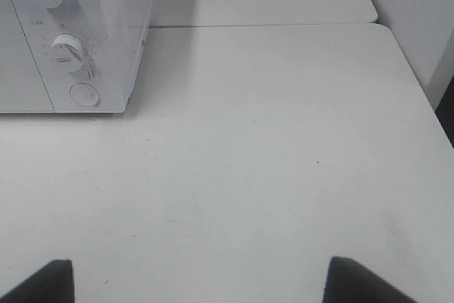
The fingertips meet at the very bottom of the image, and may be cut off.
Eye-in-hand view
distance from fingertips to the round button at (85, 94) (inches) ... 17
